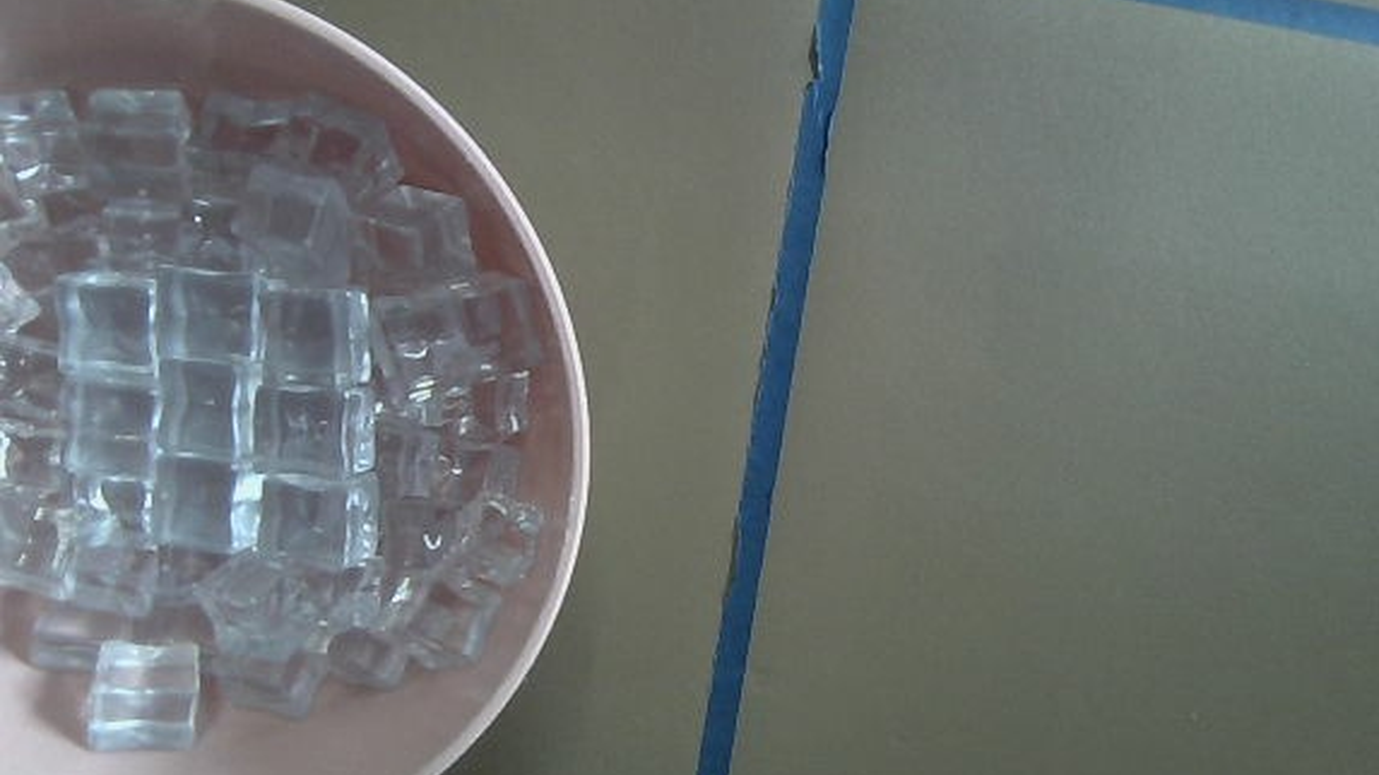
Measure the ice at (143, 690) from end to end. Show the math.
Real size: about 2.6 cm
Opposite edges: (143, 646), (143, 747)
Size in the image = 747 - 646 = 101 px
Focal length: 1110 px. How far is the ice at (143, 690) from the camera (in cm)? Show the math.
Distance = focal length * real size / size in the image = 1110 * 2.6 / 101 = 28.6 cm
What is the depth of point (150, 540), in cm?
28.6
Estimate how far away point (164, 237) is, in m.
0.281
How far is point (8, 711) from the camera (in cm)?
28.5
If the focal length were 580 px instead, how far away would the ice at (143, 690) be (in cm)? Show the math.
Distance = focal length * real size / size in the image = 580 * 2.6 / 101 = 14.9 cm
